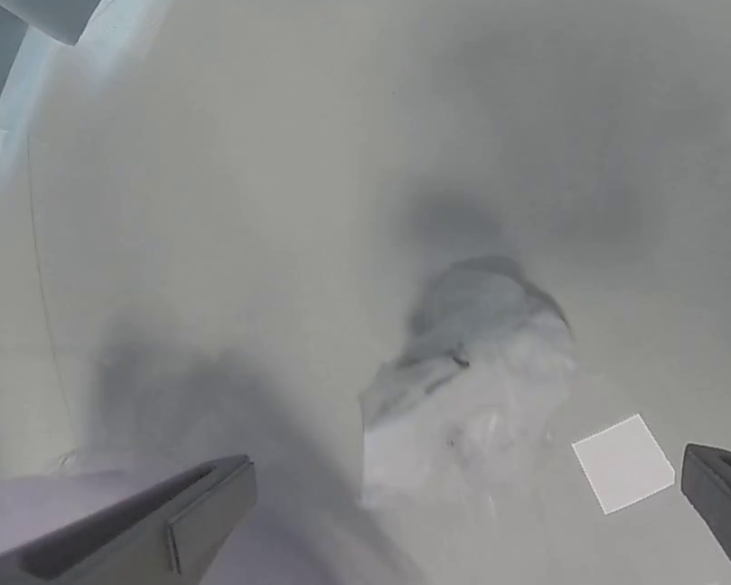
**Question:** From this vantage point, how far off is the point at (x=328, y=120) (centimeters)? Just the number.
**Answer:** 28.1

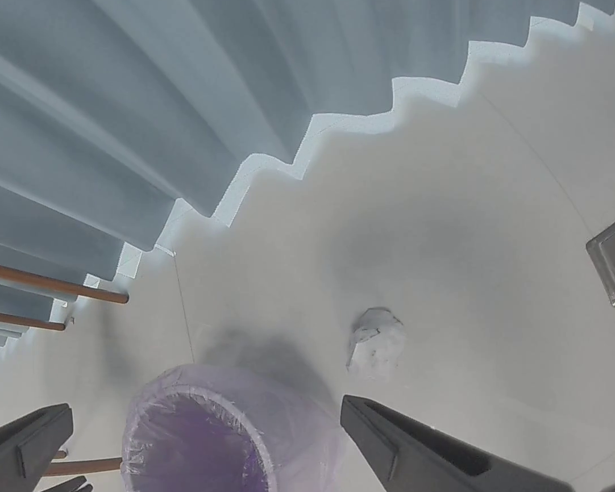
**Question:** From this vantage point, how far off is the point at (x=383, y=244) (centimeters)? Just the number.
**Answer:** 53.7

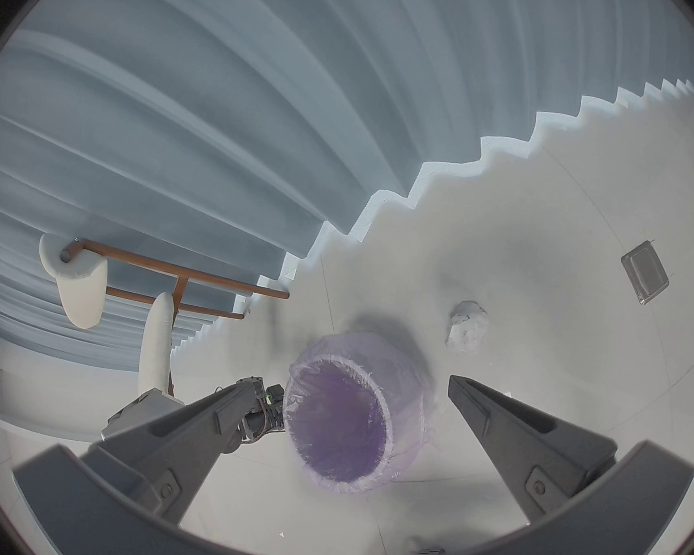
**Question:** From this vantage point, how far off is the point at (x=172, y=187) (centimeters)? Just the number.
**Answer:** 38.5

